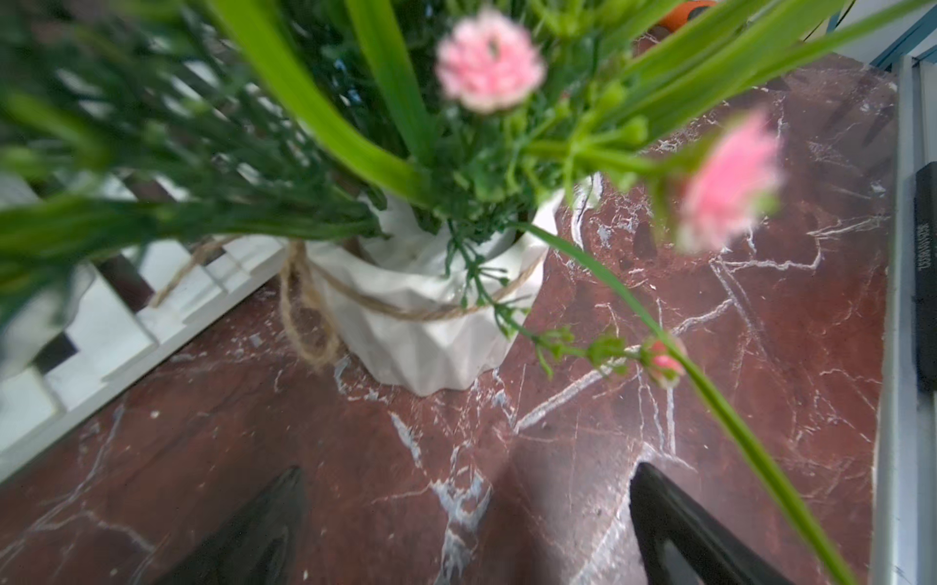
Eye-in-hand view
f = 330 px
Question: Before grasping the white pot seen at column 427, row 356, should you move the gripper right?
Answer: No

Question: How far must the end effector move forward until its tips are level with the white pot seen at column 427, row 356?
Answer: 2.7 cm

